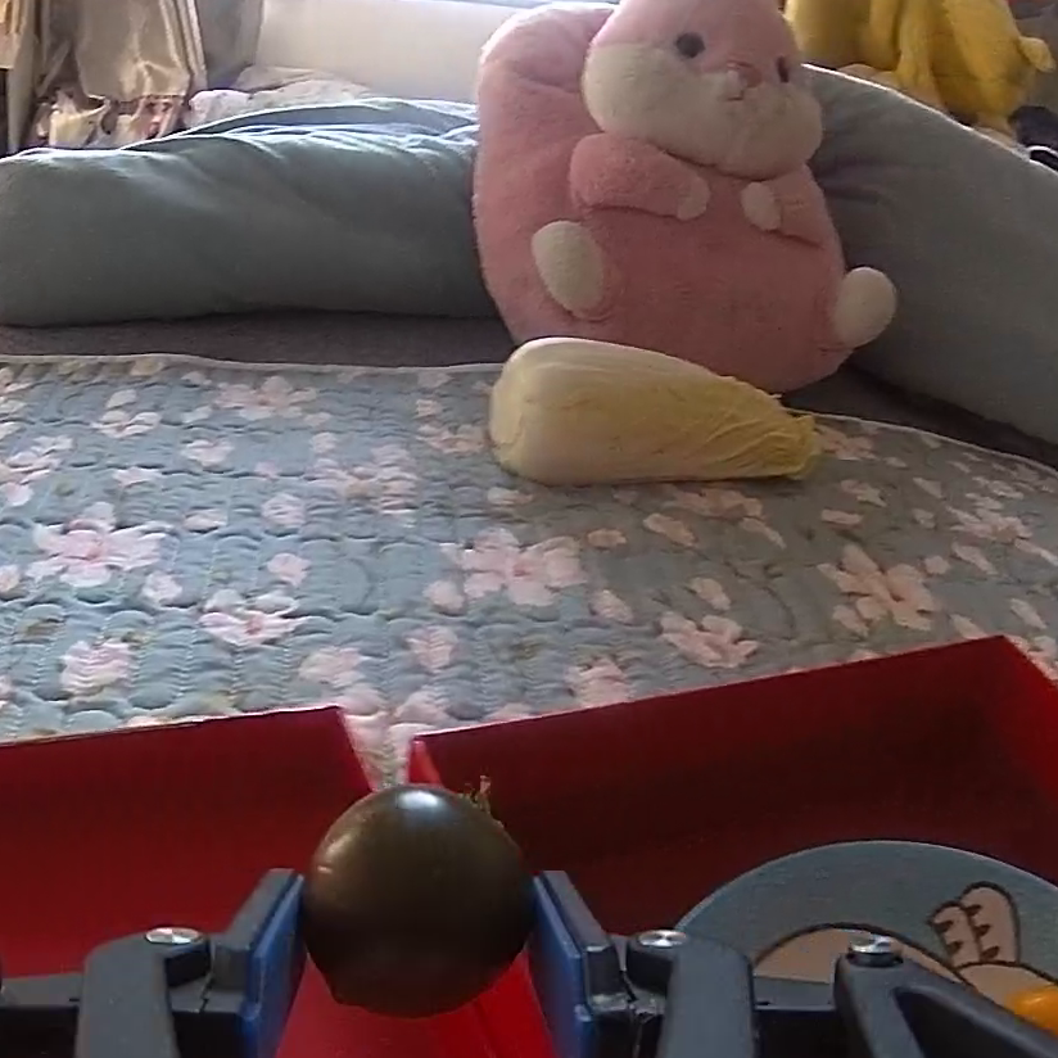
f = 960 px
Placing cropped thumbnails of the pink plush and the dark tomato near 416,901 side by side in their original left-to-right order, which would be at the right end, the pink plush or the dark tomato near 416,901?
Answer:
The pink plush.
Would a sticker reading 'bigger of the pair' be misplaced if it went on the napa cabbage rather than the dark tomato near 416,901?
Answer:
No.
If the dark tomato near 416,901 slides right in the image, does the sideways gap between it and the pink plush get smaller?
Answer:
Yes.
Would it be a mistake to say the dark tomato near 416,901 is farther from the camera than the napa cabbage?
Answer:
Yes.
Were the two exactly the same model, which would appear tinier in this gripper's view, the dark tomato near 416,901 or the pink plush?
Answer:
The pink plush.
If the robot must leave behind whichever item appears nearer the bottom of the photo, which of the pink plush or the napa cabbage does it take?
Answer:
The pink plush.
